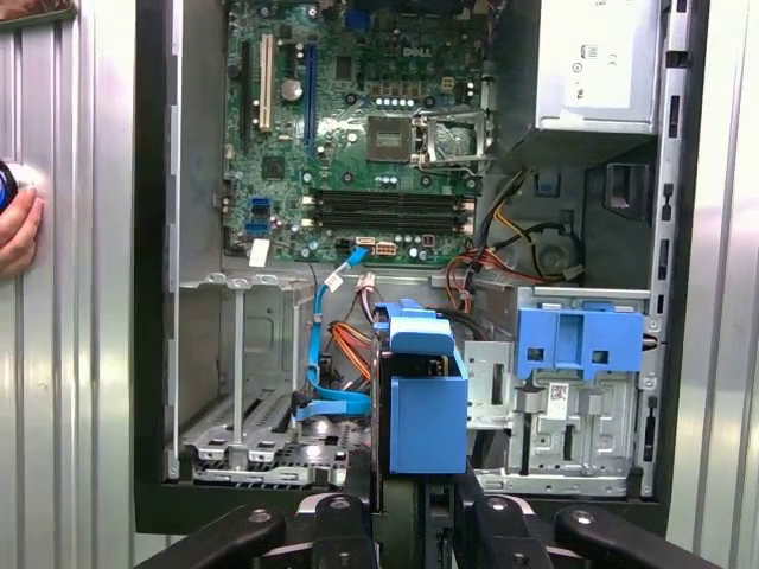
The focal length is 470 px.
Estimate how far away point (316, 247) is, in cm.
44.2
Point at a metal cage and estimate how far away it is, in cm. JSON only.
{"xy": [568, 427], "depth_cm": 31.5}
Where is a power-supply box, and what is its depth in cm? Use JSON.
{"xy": [592, 65], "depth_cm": 30.5}
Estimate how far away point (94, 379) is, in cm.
47.9
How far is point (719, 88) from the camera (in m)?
0.460
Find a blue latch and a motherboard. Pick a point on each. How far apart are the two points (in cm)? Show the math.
Blue latch: at (580, 338), depth ≈ 30.3 cm
Motherboard: at (355, 129), depth ≈ 44.3 cm
Gap across the image ≈ 23.9 cm
Depth gap = 44.3 - 30.3 = 14.0 cm
Distance = √(gap across the image² + depth gap²) = √(23.9² + 14.0²) = 27.7 cm
